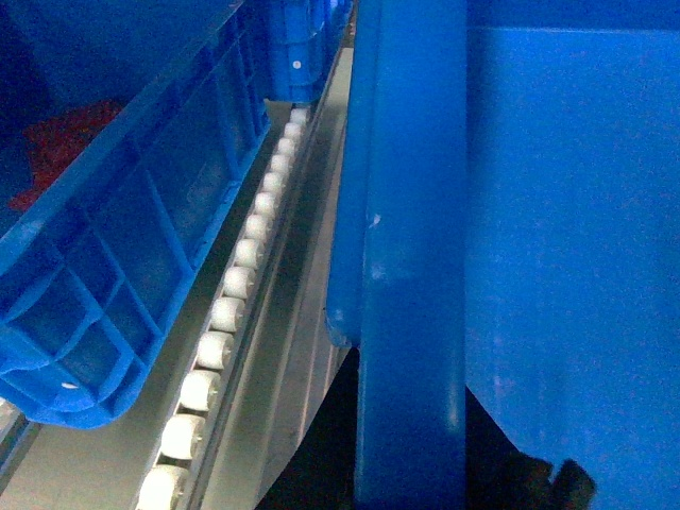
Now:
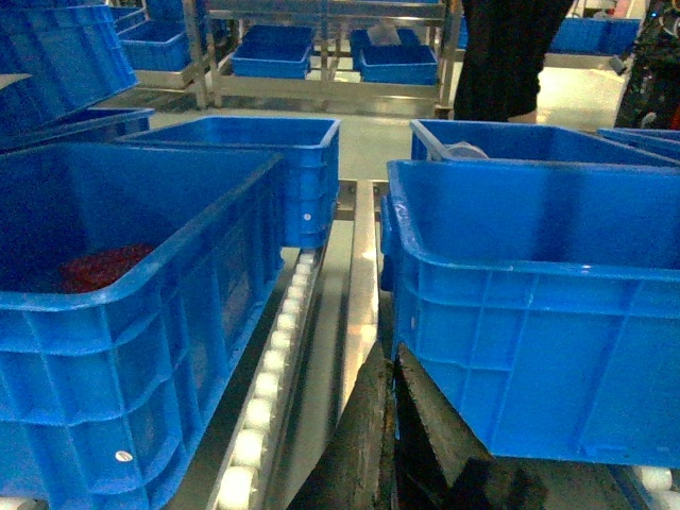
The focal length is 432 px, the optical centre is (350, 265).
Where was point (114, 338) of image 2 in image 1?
[3, 315]
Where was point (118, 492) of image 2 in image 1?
[75, 410]
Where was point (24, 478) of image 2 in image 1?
out of view
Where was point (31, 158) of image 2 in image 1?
out of view
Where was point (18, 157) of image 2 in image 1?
out of view
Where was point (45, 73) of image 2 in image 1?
out of view
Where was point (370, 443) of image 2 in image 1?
on the gripper
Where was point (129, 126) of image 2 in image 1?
out of view
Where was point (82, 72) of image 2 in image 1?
out of view
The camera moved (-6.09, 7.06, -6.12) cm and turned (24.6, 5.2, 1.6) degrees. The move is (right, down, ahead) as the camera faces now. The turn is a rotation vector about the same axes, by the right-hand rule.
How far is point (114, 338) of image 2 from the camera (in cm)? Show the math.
In image 1: (3, 315)
Lens distortion: small
Without the rotation = (3, 315) rotated by (-24.6, -5.2, -1.6) degrees = (-134, 557)
Shift in x = -134 − 114 = -248 px
Pixels from centre = -134 − 350 = -484 px
Depth = (focal length × move right − pixels from centre × move ahead) / shift = (432 × (-6.09) − (-484) × (-6.12)) / (-248) = (-2630.88 − 2962.08) / (-248) = -5592.96 / (-248) = 22.6 cm
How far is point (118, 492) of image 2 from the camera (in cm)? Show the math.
In image 1: (75, 410)
Lens distortion: small
Without the rotation = (75, 410) rotated by (-24.6, -5.2, -1.6) degrees = (-78, 710)
Shift in y = 710 − 492 = 218 px
Pixels from centre = 710 − 265 = 445 px
Depth = (focal length × move down − pixels from centre × move ahead) / shift = (432 × 7.06 − 445 × (-6.12)) / 218 = (3049.92 − (-2723.4)) / 218 = 5773.32 / 218 = 26.5 cm
